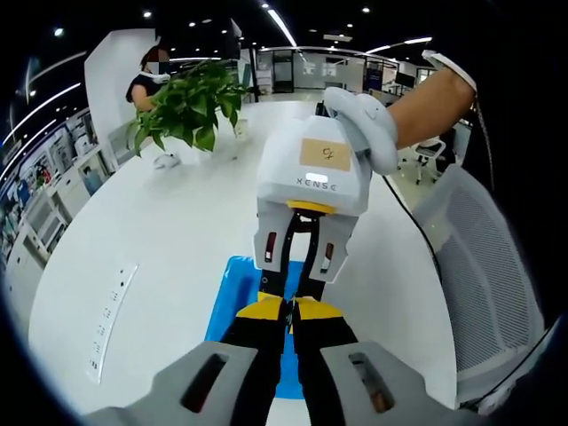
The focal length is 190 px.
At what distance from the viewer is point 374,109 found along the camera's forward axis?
0.270 feet

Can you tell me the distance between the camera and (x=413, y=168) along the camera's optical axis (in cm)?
203.6

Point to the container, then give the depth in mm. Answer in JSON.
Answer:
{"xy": [229, 297], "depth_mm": 219}

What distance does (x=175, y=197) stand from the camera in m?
0.436

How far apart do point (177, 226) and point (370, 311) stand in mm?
398

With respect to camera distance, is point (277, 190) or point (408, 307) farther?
point (408, 307)

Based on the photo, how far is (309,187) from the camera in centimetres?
8.9

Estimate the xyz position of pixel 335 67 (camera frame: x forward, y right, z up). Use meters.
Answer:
(4.168, 1.392, 4.327)

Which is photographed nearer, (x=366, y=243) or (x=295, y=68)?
(x=366, y=243)

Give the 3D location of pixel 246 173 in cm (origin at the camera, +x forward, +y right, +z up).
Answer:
(50.2, -11.5, 11.3)

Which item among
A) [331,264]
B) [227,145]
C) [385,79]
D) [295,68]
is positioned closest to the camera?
[331,264]

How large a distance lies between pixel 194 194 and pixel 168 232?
0.432 ft

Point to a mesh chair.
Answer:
(484, 257)

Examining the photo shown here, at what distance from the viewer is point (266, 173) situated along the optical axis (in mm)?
95

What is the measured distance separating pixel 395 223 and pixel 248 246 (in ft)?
0.981

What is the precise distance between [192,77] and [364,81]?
5785 mm

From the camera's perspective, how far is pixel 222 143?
27.50 inches

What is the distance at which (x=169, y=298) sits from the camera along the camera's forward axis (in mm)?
236

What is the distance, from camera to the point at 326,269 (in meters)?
0.154
